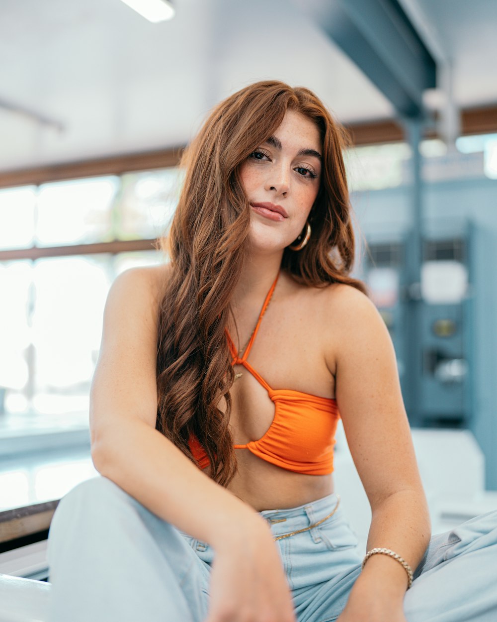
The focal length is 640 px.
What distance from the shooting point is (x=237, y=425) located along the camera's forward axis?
129 centimetres

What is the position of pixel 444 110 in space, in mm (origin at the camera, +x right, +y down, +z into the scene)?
(1385, -1416, 4562)

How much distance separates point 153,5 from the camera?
3.27 m

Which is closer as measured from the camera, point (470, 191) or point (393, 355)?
point (393, 355)

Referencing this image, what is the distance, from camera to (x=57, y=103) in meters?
5.36

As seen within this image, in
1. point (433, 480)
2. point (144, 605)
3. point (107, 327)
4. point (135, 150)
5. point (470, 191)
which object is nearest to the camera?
point (144, 605)

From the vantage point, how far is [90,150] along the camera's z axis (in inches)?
253

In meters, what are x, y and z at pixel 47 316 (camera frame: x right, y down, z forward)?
(-1.52, 0.04, 4.88)

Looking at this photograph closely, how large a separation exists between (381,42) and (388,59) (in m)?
0.21

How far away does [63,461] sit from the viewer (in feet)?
8.21

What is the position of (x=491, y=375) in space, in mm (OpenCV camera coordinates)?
(1943, 515, 5156)

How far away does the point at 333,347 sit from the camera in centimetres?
131

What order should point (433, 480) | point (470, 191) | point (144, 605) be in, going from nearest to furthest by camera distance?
1. point (144, 605)
2. point (433, 480)
3. point (470, 191)

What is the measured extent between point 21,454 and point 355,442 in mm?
1922

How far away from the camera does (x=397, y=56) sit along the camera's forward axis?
3799 millimetres

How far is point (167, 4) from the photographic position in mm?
3258

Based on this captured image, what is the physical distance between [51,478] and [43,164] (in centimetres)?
403

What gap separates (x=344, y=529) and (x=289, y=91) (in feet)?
2.97

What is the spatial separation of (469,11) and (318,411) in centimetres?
339

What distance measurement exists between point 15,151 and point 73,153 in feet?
8.16

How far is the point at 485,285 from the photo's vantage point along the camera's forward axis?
519cm

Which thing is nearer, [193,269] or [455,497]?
[193,269]

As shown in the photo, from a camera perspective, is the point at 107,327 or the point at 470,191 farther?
the point at 470,191
